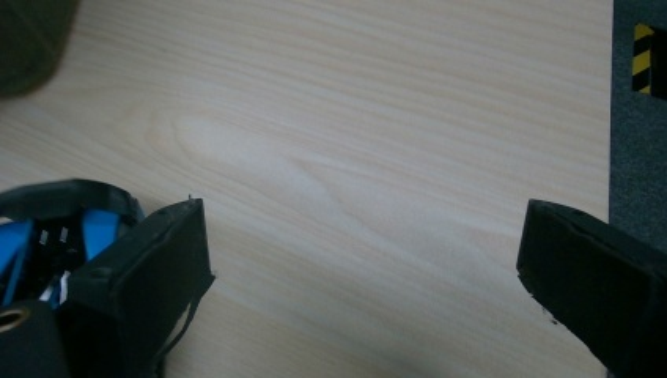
Query: Please determine how far apart the spot at (195, 311) and the toy car @ (47, 237) are.
Result: Approximately 5.7 cm.
Query: Which is nearer in depth, the spot at (145, 74) or the toy car @ (47, 237)?
Result: The toy car @ (47, 237) is in front.
Query: How far are the spot at (145, 74) and the spot at (483, 311) from each other?
Result: Roughly 21.0 cm.
Query: closer to camera: the spot at (494, 213) or the spot at (581, 350)?
Result: The spot at (581, 350) is nearer.
Query: How far back from the lens is the spot at (483, 311)?
Result: The camera is 13.5 cm from the spot at (483, 311).
Query: What's the range from the camera to the spot at (381, 246)?
Result: I'd say 14.7 cm.
